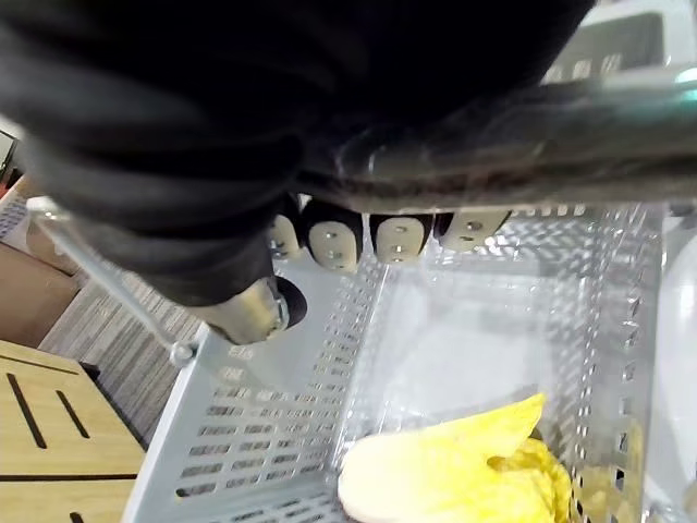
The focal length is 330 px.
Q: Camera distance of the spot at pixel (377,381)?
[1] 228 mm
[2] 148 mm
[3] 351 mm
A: 3
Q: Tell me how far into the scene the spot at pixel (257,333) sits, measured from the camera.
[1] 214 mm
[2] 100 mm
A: 2
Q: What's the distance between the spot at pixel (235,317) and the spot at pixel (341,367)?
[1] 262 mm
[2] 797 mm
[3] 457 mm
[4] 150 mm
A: 1
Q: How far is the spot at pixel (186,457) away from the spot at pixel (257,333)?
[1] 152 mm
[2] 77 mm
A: 1
